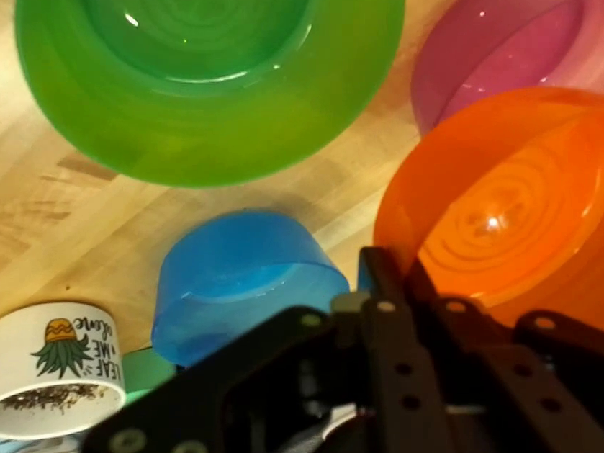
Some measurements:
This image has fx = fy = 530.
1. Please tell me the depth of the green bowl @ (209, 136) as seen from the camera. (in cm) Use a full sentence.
The green bowl @ (209, 136) lies at roughly 21.9 centimetres from the camera.
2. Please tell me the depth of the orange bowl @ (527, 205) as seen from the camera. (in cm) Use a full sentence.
The orange bowl @ (527, 205) lies at roughly 20.7 centimetres from the camera.
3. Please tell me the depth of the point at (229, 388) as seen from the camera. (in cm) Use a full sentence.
The point at (229, 388) lies at roughly 9.5 centimetres from the camera.
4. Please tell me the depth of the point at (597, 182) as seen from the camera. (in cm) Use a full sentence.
The point at (597, 182) lies at roughly 19.6 centimetres from the camera.
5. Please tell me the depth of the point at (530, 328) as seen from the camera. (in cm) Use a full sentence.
The point at (530, 328) lies at roughly 11.8 centimetres from the camera.
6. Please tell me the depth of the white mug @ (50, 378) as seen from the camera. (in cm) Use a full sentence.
The white mug @ (50, 378) lies at roughly 28.8 centimetres from the camera.
